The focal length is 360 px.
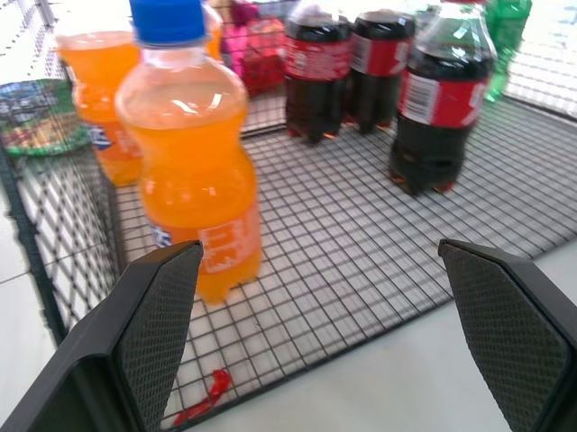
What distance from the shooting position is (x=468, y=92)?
0.242 metres

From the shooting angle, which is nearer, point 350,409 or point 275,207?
point 350,409

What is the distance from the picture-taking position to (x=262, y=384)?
0.180 meters

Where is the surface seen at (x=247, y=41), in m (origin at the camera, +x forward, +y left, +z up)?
(0.449, 0.051, 0.223)

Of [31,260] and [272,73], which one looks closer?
[31,260]

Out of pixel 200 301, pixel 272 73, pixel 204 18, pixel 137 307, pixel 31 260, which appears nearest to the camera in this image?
pixel 137 307

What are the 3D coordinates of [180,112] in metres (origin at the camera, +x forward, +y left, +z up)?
(0.147, 0.044, 0.043)

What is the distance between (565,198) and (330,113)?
217mm

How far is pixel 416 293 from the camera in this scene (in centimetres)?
22.3

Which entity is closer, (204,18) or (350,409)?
(204,18)

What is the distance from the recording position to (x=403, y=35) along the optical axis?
31.6cm

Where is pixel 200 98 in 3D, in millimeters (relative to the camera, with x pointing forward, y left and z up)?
(149, 36, 50)

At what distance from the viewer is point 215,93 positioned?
0.495 feet

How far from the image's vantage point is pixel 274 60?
46.0 cm

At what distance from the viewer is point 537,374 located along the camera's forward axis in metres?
0.063

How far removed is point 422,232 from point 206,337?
0.171 m

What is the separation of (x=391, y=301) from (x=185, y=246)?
15.9 cm

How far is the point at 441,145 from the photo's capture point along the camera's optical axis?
26.7 centimetres

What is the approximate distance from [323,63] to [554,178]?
9.24 inches

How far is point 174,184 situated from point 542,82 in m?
0.533

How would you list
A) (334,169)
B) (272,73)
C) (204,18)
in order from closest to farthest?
(204,18)
(334,169)
(272,73)

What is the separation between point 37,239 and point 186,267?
0.063 meters

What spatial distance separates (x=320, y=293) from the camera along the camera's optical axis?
0.224m
